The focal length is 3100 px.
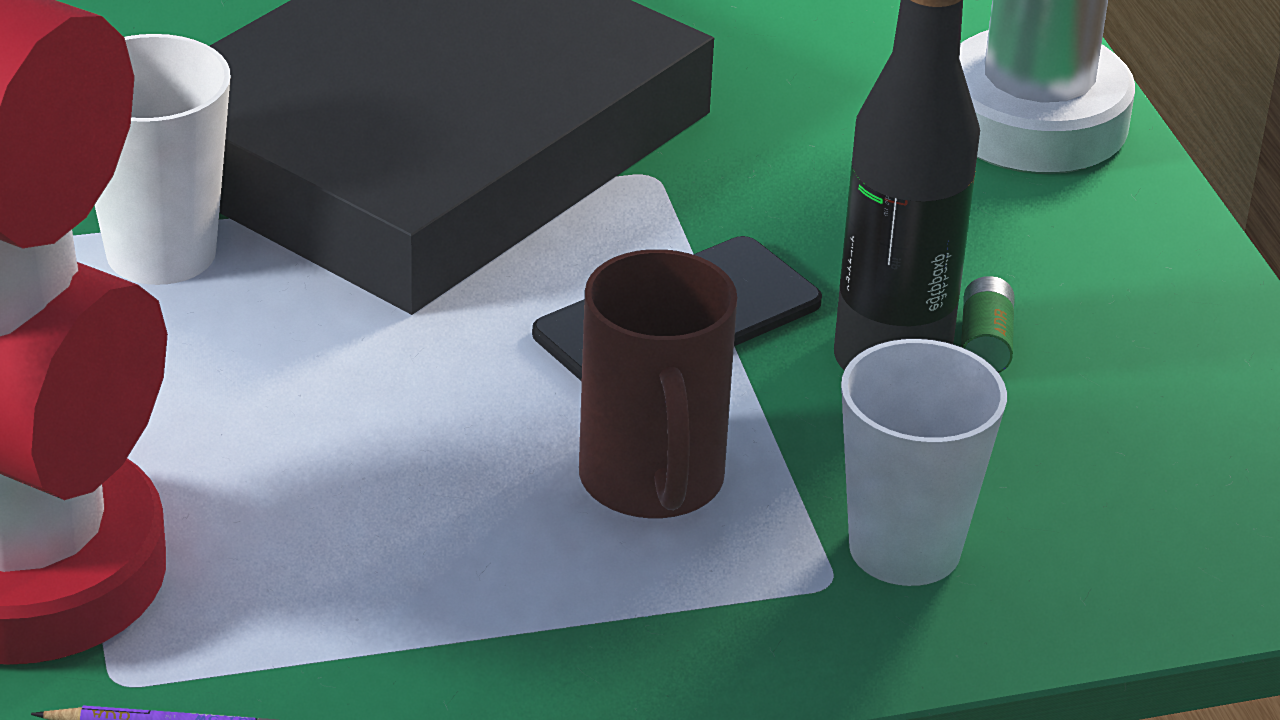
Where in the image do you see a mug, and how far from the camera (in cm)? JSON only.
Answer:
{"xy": [656, 382], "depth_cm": 141.5}

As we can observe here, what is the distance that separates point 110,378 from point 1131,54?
237.8 cm

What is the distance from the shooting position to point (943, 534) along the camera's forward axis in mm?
1415

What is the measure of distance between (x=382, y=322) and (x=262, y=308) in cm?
6.2

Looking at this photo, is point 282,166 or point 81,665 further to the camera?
point 282,166

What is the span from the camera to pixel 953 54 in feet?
4.766

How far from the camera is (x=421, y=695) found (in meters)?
1.366

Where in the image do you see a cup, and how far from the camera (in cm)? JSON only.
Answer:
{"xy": [168, 163], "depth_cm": 154.1}

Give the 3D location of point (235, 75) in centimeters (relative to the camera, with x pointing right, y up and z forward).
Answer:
(-21.7, 15.3, 166.1)

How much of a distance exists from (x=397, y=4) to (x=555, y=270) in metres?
0.206

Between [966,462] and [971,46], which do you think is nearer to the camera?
[966,462]

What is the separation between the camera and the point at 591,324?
142.0 cm

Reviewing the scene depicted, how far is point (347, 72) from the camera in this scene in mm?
1668

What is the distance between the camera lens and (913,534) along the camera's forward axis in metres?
1.410

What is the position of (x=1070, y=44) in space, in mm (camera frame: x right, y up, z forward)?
(233, 171, 1680)

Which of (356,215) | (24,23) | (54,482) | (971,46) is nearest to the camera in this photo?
(24,23)

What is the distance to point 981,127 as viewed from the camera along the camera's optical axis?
1.700 metres

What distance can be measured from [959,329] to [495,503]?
0.276 metres

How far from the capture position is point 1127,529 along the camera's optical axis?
1473 millimetres
